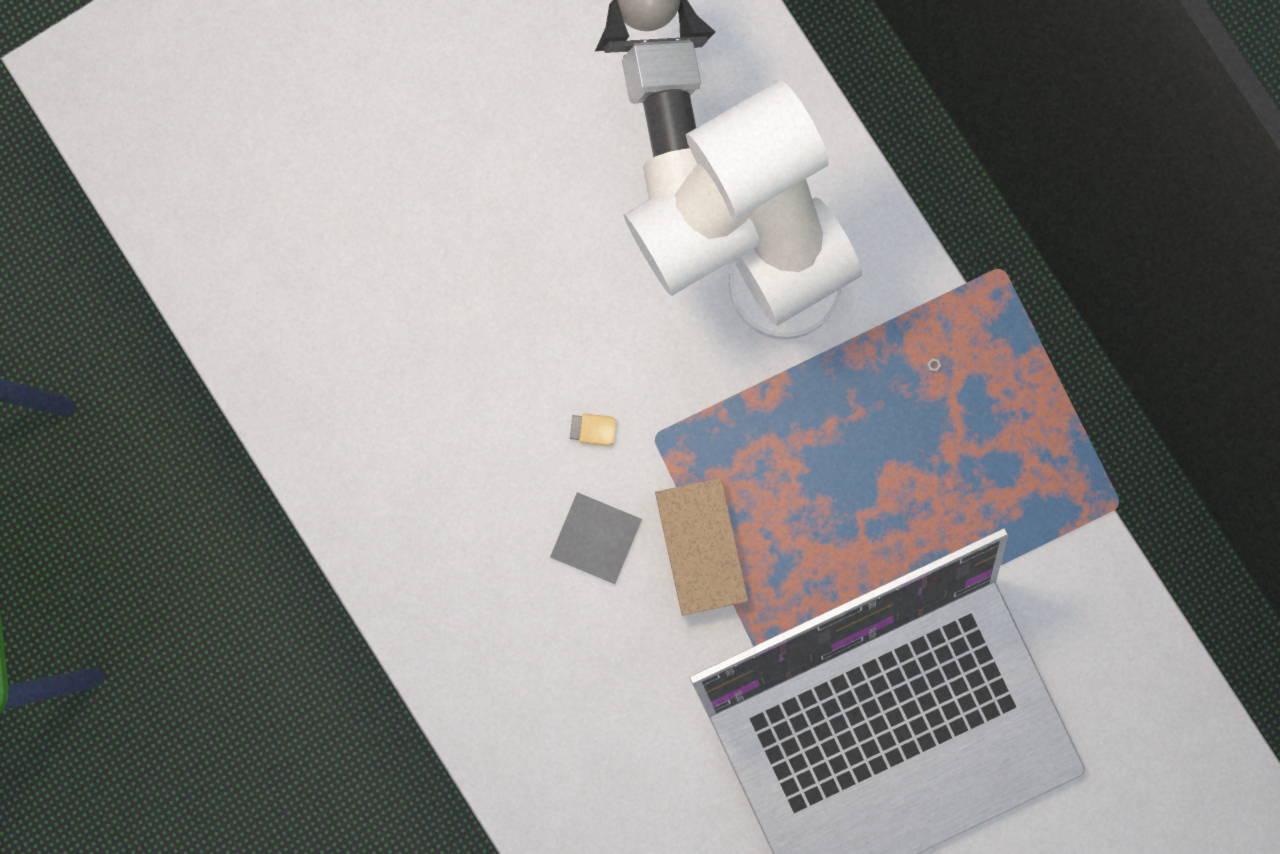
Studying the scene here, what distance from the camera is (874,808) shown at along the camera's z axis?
7.002ft

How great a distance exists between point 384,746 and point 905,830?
2.976 ft

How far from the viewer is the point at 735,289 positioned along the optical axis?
2.146 m

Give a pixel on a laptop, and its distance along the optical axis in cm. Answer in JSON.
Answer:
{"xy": [892, 715], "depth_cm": 213.9}

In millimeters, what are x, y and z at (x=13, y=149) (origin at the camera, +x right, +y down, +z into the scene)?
(-884, -391, 2833)

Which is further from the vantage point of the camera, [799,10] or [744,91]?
[799,10]

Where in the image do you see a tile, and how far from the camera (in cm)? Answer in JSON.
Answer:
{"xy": [596, 538], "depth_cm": 216.0}

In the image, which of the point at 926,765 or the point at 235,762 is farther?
the point at 235,762

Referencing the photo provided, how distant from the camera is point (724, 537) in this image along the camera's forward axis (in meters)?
2.131

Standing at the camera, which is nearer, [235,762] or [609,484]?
[609,484]

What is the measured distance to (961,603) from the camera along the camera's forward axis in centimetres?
214.8

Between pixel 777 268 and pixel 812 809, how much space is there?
589 millimetres

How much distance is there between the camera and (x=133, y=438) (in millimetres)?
2807

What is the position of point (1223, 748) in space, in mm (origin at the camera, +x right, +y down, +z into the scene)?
(624, 344, 2150)

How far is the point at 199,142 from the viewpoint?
2192 mm

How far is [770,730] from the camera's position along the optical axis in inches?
84.19

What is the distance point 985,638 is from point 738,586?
10.68 inches

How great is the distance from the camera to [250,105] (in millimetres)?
2195

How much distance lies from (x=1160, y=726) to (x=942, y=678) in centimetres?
24.1
